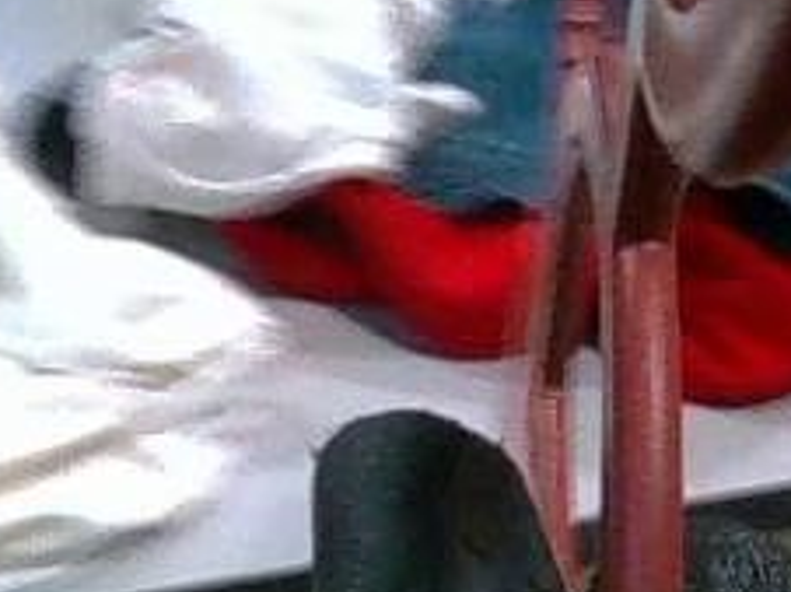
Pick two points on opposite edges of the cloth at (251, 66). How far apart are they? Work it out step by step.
Real size ≈ 10.4 cm
Edge pixels: (92, 66), (414, 66)
Size in the image = 414 - 92 = 322 px
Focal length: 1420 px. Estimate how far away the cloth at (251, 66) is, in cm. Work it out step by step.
Distance from the camera = focal length * real size / size in the image = 1420 * 10.4 / 322 = 45.9 cm
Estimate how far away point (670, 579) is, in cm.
7.0
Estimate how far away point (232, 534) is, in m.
0.342
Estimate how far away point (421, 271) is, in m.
0.420
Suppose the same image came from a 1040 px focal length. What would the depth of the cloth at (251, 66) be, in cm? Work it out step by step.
Distance from the camera = focal length * real size / size in the image = 1040 * 10.4 / 322 = 33.6 cm
